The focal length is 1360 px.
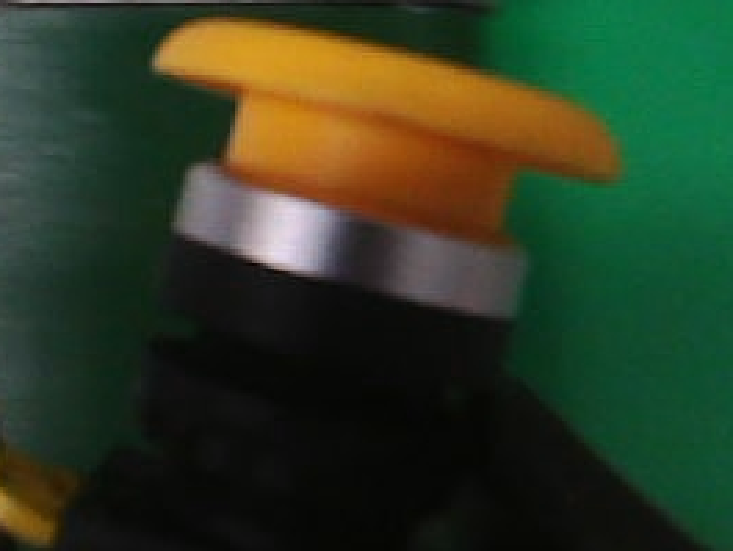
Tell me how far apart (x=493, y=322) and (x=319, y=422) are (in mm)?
17

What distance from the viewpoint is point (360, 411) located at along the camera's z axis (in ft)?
0.335

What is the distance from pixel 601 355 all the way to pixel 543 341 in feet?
0.041

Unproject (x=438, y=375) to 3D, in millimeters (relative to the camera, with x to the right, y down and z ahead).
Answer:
(5, 7, 104)

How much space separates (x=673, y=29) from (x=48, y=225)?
0.157m

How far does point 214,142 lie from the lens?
8.20 inches

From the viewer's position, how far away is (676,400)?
11.65 inches

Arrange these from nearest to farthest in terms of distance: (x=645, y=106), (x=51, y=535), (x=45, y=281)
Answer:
(x=51, y=535) < (x=45, y=281) < (x=645, y=106)

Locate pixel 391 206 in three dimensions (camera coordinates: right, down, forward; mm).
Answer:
(2, -5, 105)

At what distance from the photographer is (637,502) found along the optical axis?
0.100m

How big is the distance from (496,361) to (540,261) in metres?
0.183

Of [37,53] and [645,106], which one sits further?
[645,106]

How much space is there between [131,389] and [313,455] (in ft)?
0.366

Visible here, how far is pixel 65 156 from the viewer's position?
0.205 meters

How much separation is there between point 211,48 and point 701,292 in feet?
0.684

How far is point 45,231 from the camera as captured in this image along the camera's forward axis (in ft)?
0.668

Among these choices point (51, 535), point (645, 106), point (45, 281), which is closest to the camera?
point (51, 535)

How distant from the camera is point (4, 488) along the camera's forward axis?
0.319 feet

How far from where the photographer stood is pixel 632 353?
29.5 cm

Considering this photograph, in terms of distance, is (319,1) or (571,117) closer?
(571,117)

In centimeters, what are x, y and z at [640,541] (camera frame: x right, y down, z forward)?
(1.7, 1.7, 9.3)

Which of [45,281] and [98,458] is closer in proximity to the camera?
[98,458]

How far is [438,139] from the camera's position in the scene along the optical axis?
105 mm
